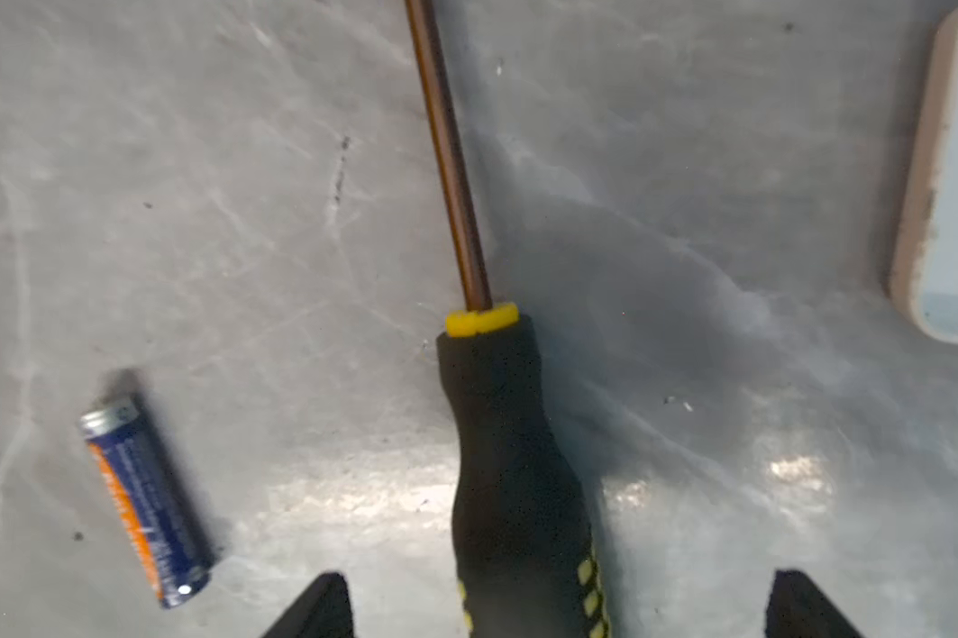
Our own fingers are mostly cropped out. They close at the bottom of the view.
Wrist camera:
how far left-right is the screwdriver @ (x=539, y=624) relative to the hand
2 millimetres left.
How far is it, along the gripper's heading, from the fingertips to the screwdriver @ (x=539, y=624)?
6 millimetres.
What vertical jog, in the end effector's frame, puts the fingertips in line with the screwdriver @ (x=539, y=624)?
13 millimetres down.
